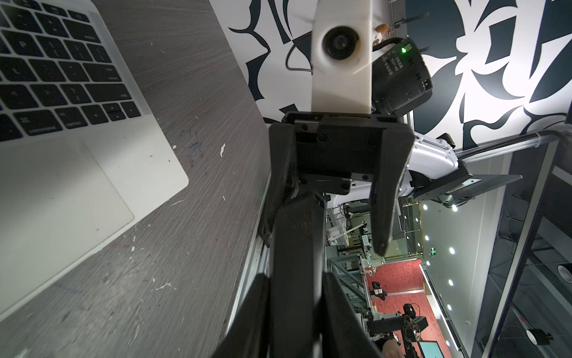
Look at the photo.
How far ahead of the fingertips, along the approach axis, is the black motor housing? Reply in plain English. Still 0.145 metres.
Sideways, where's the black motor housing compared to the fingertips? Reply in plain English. 0.102 metres to the right, approximately.
